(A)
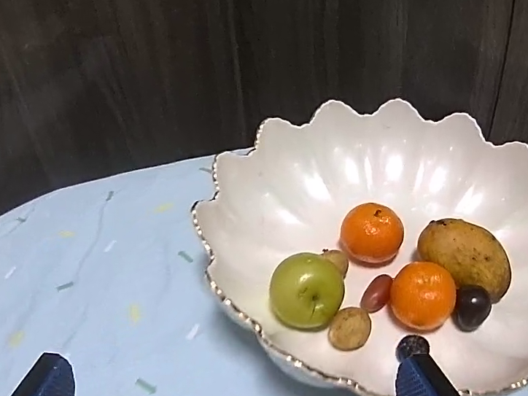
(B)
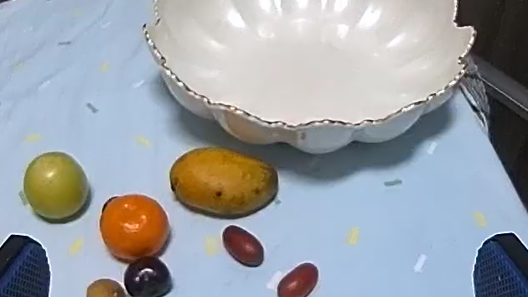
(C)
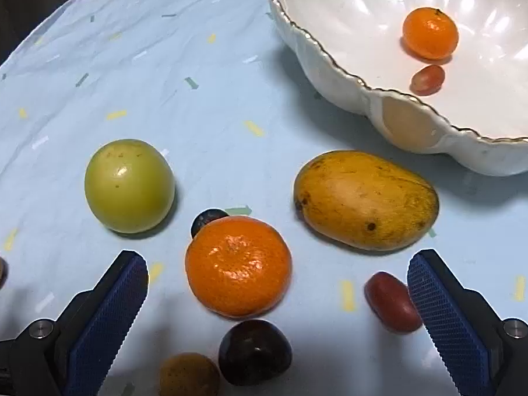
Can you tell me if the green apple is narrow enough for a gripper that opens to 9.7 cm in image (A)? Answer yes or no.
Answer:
Yes
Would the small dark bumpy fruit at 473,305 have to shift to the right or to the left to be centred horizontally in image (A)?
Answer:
left
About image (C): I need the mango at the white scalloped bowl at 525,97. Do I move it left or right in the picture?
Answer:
right
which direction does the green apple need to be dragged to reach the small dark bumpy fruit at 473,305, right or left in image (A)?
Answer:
right
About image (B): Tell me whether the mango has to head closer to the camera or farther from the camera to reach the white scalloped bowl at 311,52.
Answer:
farther
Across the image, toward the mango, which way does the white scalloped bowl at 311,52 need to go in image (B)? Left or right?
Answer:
left
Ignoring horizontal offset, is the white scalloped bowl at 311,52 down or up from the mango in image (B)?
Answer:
up
